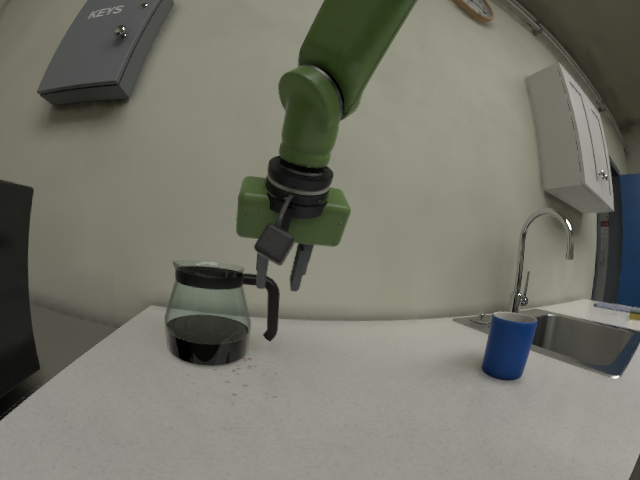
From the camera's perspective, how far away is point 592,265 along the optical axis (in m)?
1.059

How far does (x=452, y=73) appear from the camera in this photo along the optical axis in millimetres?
715

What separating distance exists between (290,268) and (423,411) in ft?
1.353

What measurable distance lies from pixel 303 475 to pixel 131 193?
2.015ft

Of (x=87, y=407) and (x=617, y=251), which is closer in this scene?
(x=87, y=407)

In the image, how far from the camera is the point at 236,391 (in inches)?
10.18

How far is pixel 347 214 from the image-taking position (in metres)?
0.259

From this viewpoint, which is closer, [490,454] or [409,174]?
[490,454]

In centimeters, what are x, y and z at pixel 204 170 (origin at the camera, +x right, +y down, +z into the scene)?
(-25.7, -15.5, 53.5)

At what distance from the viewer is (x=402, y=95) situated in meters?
0.659

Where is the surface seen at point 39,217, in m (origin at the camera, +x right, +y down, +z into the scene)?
(-0.743, -0.060, 0.412)

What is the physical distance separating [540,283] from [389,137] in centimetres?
91.2

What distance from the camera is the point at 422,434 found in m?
0.199

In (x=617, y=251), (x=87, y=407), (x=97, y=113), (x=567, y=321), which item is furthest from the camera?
(x=617, y=251)

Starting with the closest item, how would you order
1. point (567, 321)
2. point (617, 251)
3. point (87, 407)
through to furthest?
point (87, 407), point (567, 321), point (617, 251)

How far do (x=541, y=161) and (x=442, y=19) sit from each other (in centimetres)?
74.1

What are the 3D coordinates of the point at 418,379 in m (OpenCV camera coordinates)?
(0.141, 0.200, 0.324)

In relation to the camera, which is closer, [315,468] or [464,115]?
[315,468]

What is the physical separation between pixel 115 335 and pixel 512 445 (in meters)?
0.539

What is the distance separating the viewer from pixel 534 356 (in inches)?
14.29

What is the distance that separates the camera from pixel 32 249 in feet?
1.328

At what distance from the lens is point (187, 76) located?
51.4 centimetres

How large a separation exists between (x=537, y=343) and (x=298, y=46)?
1238 mm
